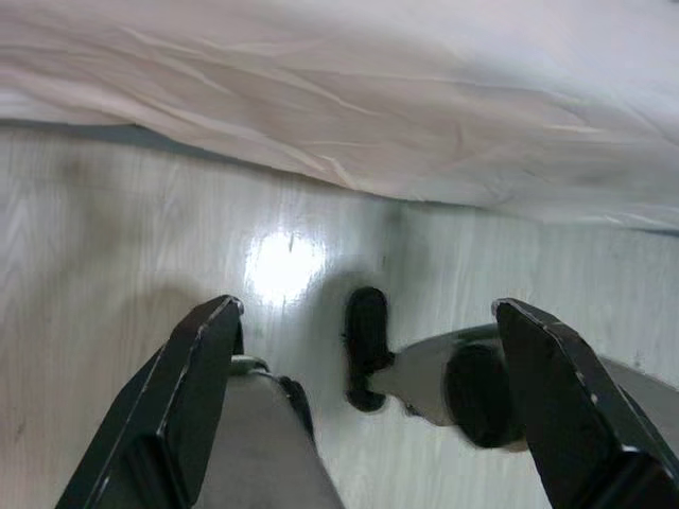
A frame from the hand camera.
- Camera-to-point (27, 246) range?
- 53.3 cm from the camera.
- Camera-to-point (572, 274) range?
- 74.7 cm from the camera.
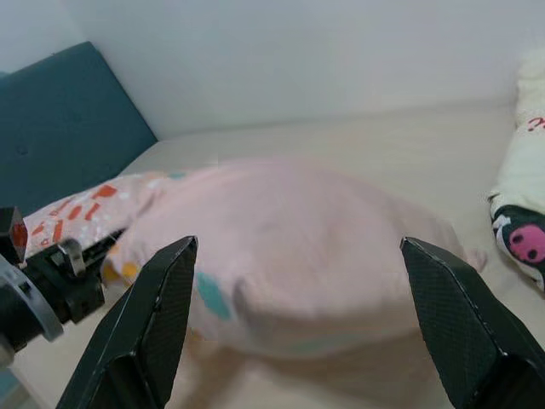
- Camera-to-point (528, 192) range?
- 46.4 cm from the camera.
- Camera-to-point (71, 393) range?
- 6.2 cm from the camera.
